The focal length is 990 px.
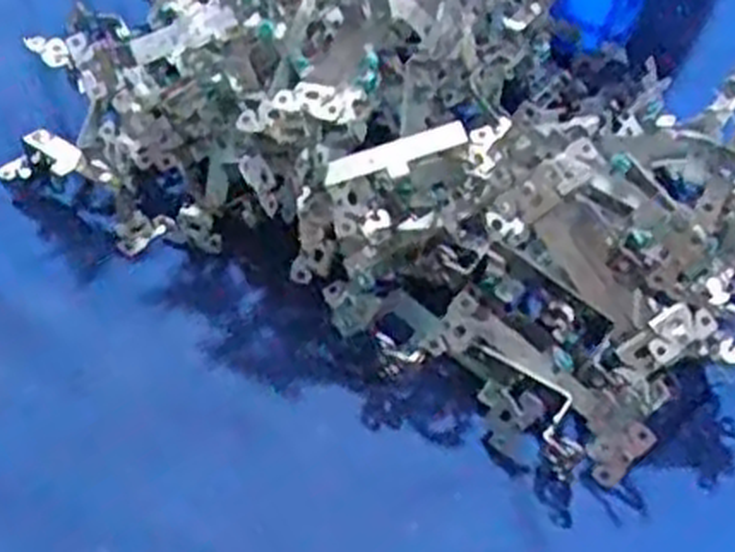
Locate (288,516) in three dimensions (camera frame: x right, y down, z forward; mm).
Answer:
(-34, 104, 425)

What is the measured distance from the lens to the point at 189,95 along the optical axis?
0.518 metres

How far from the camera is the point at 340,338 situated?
18.93 inches

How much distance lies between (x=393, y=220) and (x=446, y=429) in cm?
10.2

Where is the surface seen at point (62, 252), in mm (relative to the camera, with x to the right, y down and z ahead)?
(-157, -12, 509)

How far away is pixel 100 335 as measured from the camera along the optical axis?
47.2 centimetres

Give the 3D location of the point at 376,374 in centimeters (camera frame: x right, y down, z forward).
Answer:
(0.4, 4.7, 47.0)

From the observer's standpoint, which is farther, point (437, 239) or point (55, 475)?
point (437, 239)

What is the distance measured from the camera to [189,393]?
458 mm

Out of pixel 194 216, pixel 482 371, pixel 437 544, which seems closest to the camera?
pixel 437 544

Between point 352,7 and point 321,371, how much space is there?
7.09 inches

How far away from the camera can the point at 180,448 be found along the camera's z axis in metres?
0.438

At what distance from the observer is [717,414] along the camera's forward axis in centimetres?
46.2

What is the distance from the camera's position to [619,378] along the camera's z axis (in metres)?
0.444

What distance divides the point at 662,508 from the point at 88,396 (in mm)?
261

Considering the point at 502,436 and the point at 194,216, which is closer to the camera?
the point at 502,436

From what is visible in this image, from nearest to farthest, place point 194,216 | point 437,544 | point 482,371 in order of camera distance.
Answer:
1. point 437,544
2. point 482,371
3. point 194,216

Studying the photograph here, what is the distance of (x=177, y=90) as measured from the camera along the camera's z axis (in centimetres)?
51.7

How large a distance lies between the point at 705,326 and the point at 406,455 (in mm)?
146

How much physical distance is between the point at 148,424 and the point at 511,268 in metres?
0.184

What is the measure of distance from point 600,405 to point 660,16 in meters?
0.345

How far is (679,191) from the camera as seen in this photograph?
53.4cm

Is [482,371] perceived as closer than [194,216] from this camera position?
Yes
